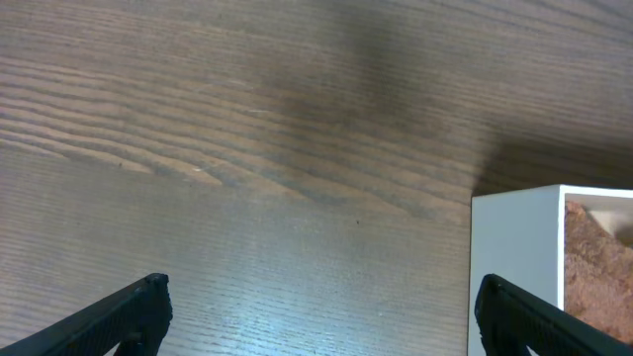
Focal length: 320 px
[request] The brown plush within 0.5m of the fingers' ends? True or false?
[reply] true
